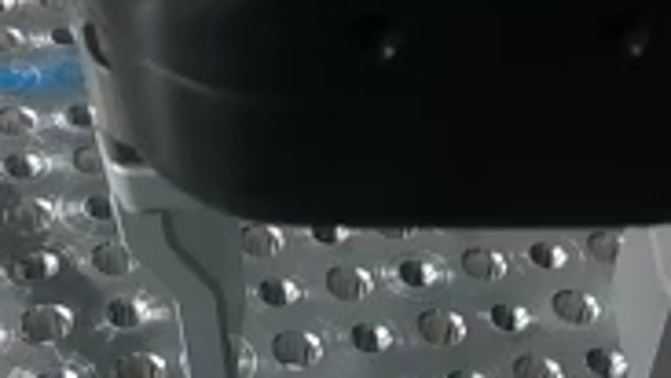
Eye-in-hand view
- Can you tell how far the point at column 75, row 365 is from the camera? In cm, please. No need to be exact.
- Looks like 19 cm.
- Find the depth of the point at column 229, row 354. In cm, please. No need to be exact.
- Around 16 cm.
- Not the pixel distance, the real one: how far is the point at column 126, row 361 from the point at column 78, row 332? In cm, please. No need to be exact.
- 1 cm
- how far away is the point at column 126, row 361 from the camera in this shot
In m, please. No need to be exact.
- It's roughly 0.20 m from the lens.
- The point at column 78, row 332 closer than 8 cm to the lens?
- No.
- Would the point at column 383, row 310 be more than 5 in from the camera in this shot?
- Yes.
